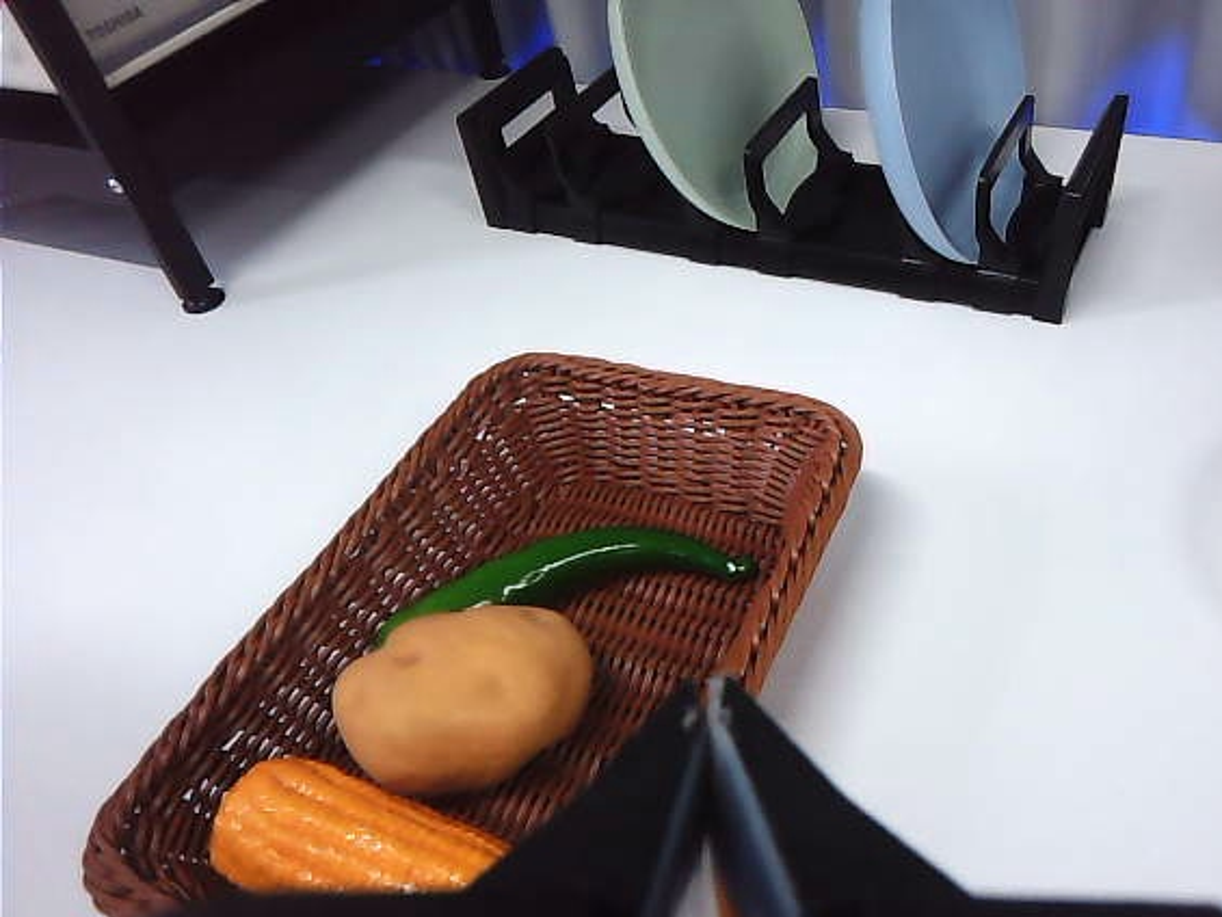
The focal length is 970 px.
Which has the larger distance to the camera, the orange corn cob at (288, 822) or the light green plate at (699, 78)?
the light green plate

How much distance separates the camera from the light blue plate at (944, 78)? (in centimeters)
57.4 centimeters

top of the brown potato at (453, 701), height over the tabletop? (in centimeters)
7.5 centimeters

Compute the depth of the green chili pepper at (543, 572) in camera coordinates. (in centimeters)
42.1 centimeters

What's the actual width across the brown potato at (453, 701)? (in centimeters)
6.5 centimeters

